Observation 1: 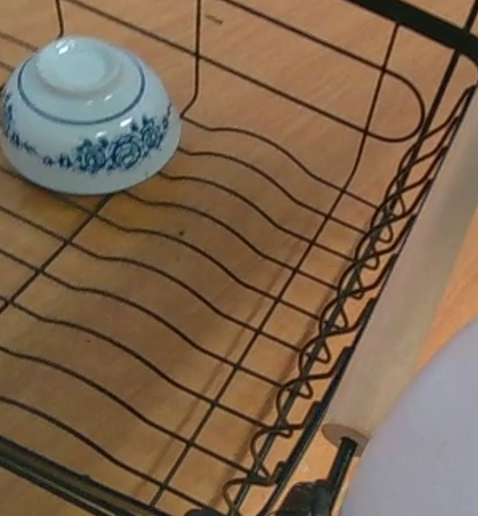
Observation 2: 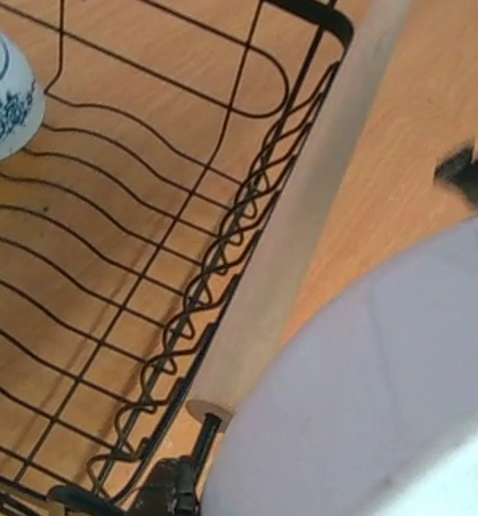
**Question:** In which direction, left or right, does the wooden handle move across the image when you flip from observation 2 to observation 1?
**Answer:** Right.

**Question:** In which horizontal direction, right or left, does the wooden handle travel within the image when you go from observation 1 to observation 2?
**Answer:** Left.

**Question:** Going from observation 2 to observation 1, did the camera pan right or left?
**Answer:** Left.

